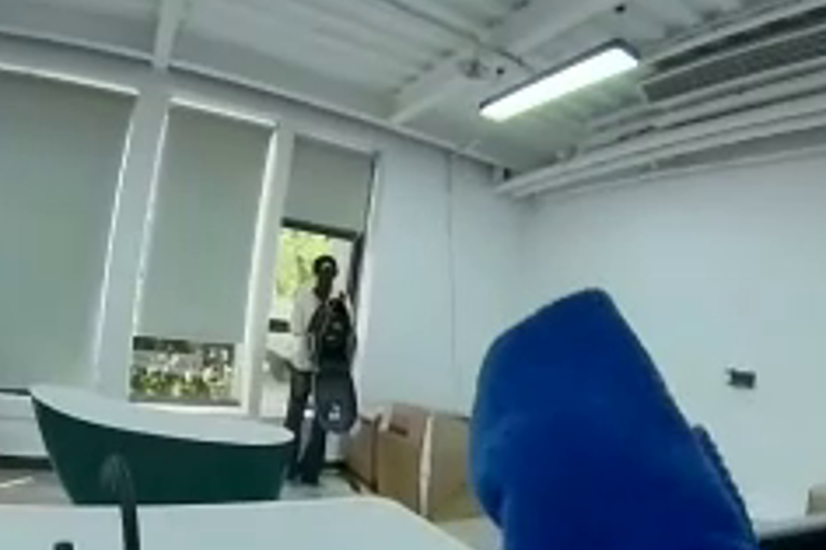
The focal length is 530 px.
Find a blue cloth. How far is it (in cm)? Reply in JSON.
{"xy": [600, 488], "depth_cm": 10.8}
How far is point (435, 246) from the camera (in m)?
4.25
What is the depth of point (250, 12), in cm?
264.3
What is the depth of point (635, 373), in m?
0.12
